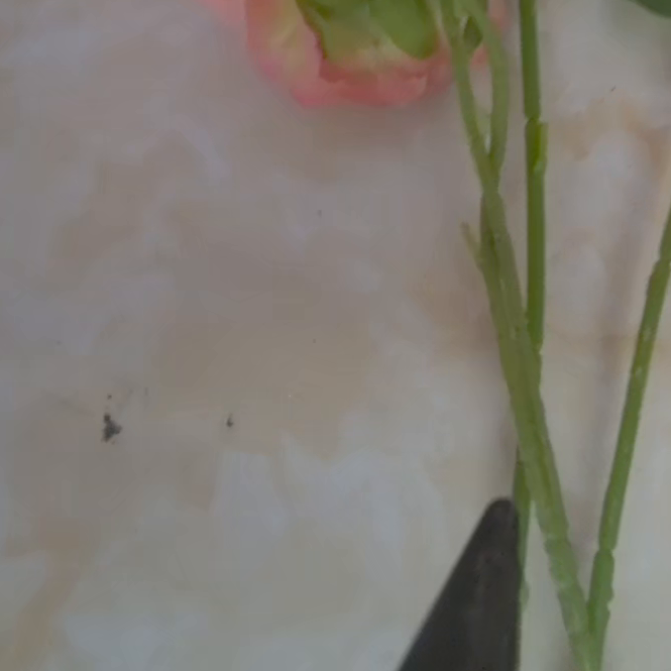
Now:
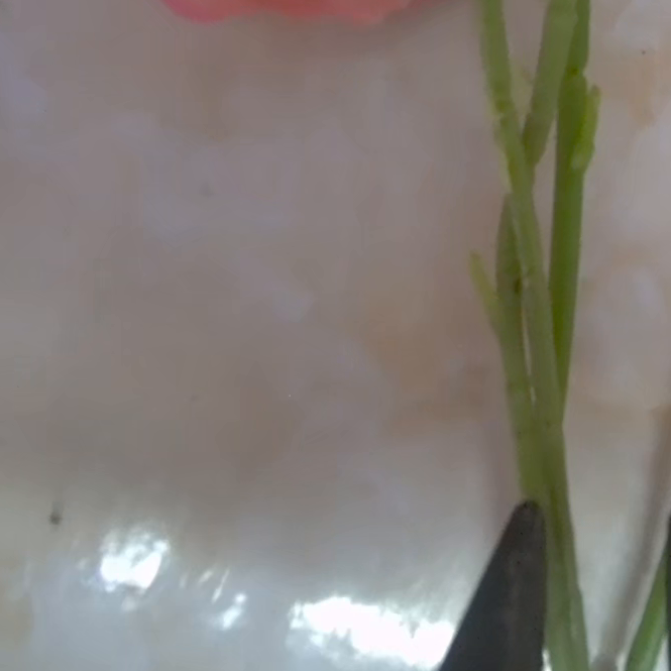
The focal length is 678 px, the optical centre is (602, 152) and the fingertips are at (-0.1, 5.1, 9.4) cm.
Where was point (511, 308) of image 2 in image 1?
[491, 257]
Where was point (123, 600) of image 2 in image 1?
[272, 476]
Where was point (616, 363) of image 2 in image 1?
[575, 307]
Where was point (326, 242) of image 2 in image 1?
[389, 240]
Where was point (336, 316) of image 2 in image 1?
[398, 286]
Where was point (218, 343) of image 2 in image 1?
[327, 304]
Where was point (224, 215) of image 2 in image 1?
[329, 226]
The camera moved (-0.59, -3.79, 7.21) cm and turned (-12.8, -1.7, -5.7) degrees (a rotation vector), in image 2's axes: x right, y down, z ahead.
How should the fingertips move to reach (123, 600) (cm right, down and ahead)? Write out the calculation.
Same point in image 1: (272, 476)
Lens distortion: small
Without the rotation = (272, 476) rotated by (12.8, 1.7, 5.7) degrees = (298, 273)
Parallax in y = 273 - 600 = -327 px
Pixels from centre = 273 - 152 = 121 px
Depth = (focal length * move down - pixels from centre * move ahead) / parallax = (678 * (-3.79) - 121 * 7.21) / (-327) = (-2569.62 - 872.41) / (-327) = -3442.03 / (-327) = 10.5 cm
Right of the camera: about -7.4 cm
Down from the camera: about 6.5 cm
From the fingertips = (right, down, depth) - fingertips = (-7.4, 6.5, 10.5) - (-0.1, 5.1, 9.4) = (-7.3, 1.4, 1.1) cm
If I closed now, would that point be between the fingertips? no
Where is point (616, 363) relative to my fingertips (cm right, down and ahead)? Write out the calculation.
Same point in image 1: (575, 307)
Lens distortion: small
Without the rotation = (575, 307) rotated by (12.8, 1.7, 5.7) degrees = (588, 151)
Parallax in y = 151 - 363 = -212 px
Pixels from centre = 151 - 152 = -1 px
Depth = (focal length * move down - pixels from centre * move ahead) / parallax = (678 * (-3.79) - (-1) * 7.21) / (-212) = (-2569.62 - (-7.21)) / (-212) = -2562.41 / (-212) = 12.1 cm
Right of the camera: about 0.2 cm
Down from the camera: about 3.5 cm
From the fingertips = (right, down, depth) - fingertips = (0.2, 3.5, 12.1) - (-0.1, 5.1, 9.4) = (0.3, -1.6, 2.7) cm
If I closed now, would that point be between the fingertips? no
